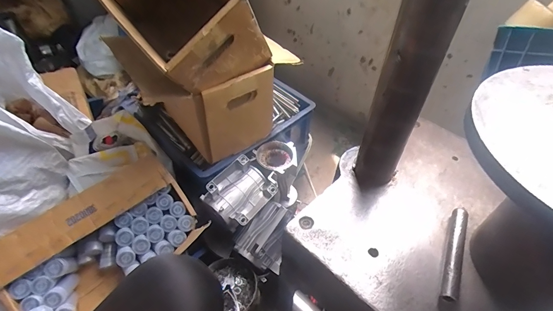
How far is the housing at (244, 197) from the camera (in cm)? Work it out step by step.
Edge pixels: (224, 220), (274, 171)
Actual size ~ 16.6 cm
Size in the image = sqrt((274 - 224)**2 + (220 - 171)**2) = 70 px
Focal length ~ 310 px
Distance from the camera = focal length * actual size / size in the image = 310 * 16.6 / 70 = 73.5 cm
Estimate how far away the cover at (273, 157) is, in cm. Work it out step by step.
Edge pixels: (255, 156), (296, 156)
Actual size ~ 10.6 cm
Size in the image = 296 - 255 = 41 px
Distance from the camera = focal length * actual size / size in the image = 310 * 10.6 / 41 = 80.1 cm
